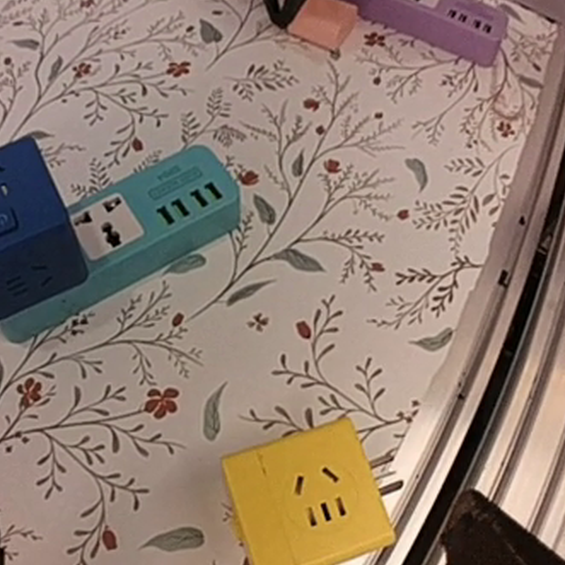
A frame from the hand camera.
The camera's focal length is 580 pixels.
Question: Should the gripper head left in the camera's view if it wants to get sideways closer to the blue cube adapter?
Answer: yes

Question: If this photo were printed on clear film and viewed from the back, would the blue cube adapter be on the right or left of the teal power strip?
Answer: right

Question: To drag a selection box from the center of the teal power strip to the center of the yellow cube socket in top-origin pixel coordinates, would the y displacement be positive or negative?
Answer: positive

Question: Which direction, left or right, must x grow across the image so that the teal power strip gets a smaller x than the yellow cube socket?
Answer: right

